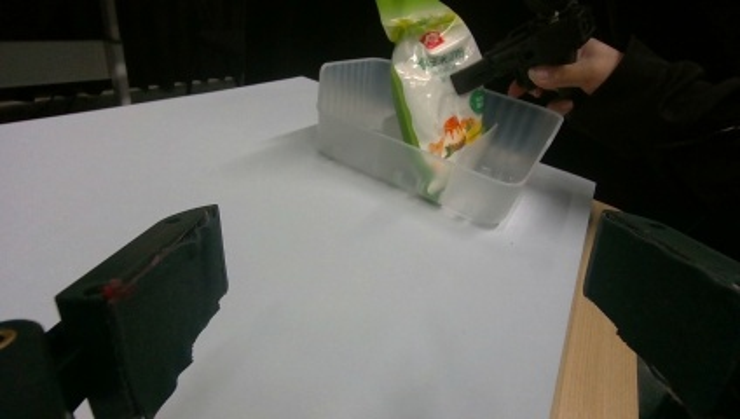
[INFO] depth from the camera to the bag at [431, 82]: 36.9 centimetres
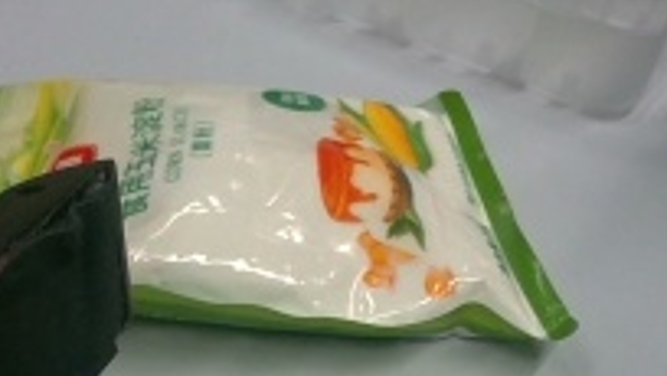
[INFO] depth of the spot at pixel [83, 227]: 8.0 centimetres
